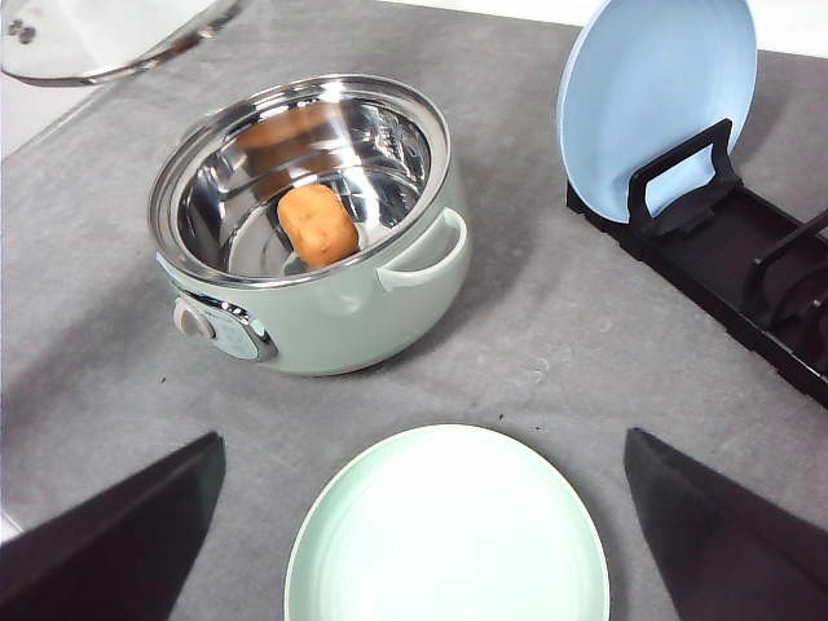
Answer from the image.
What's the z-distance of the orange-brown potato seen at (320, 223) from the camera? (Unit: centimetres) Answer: 47.2 centimetres.
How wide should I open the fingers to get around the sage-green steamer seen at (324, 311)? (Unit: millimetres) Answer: 223 millimetres.
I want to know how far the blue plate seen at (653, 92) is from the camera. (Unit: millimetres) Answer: 491 millimetres.
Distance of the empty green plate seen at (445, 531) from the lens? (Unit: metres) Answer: 0.396 metres.
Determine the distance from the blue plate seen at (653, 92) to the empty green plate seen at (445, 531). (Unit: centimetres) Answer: 38.7 centimetres.
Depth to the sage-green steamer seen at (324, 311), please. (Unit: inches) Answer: 15.9 inches.
